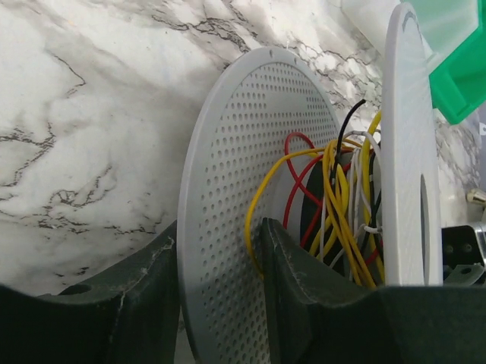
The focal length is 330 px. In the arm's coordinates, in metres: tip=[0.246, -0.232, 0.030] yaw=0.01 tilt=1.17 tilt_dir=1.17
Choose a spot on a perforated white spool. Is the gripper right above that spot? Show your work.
Perforated white spool: at (266, 102)
Where the gripper would land: (225, 227)
Gap right in the image ≈ 0.019 m
Gap up in the image ≈ 0.061 m
Image right, in the arm's axes = (cos(yaw), sin(yaw)) = (cos(0.01), sin(0.01)) = (1.000, 0.010)
Image up, in the arm's axes = (-sin(yaw), cos(yaw)) = (-0.010, 1.000)
Move = gap right × image right + gap up × image up = 0.019 × (1.000, 0.010) + 0.061 × (-0.010, 1.000) = (0.018, 0.061) m
Goal = tip + move = (0.246, -0.232) + (0.018, 0.061) = (0.264, -0.171) m
Distance to move = √(0.018² + 0.061²) = 0.064 m
Lined up (within 0.02 m)? 0.064 ≥ 0.02, so no
